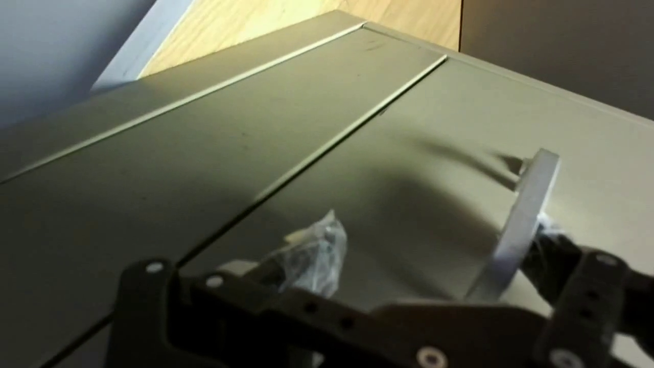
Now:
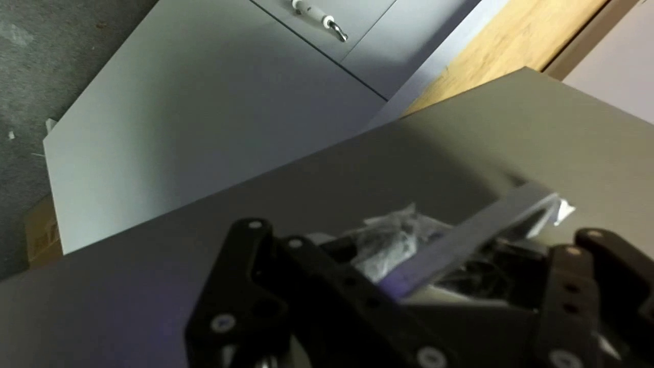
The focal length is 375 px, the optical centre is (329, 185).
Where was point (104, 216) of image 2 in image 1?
out of view
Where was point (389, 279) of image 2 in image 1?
on the gripper
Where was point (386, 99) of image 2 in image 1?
out of view
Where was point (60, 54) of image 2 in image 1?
out of view
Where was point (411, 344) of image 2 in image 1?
on the gripper
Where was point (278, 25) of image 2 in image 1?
out of view
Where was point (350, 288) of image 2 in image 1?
on the gripper
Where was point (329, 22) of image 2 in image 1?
out of view
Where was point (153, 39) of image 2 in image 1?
out of view
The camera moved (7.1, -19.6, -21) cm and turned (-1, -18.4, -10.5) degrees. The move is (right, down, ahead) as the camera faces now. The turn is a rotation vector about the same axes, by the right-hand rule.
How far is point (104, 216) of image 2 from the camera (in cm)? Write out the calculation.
In image 1: out of view, so can't triangulate
Depth by eye ≈ 68.9 cm
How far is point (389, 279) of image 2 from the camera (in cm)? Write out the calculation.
In image 1: it moves with the camera, so can't triangulate
Depth by eye ≈ 9.6 cm
